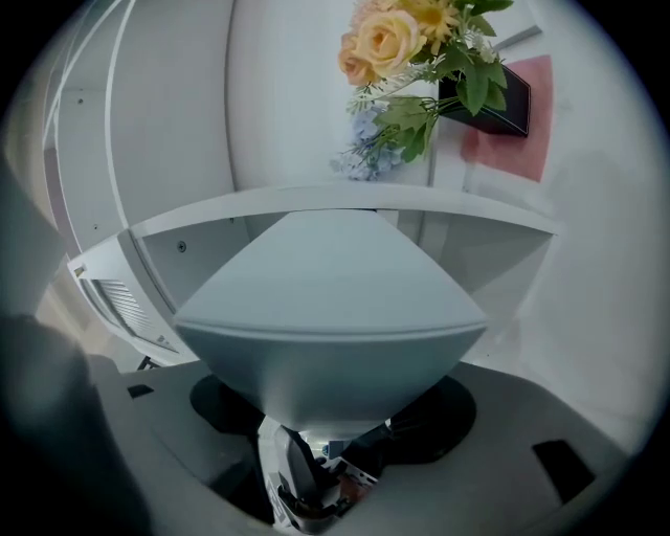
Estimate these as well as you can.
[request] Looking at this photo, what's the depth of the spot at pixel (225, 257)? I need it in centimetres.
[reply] 27.0 cm.
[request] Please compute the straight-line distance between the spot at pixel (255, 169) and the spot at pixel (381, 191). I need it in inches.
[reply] 13.0 in.
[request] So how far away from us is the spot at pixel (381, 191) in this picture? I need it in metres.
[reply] 0.092 m.
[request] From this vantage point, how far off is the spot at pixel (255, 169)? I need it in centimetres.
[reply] 29.3 cm.
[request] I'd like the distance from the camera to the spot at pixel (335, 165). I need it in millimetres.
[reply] 223 mm.
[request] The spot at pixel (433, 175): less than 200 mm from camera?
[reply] No.
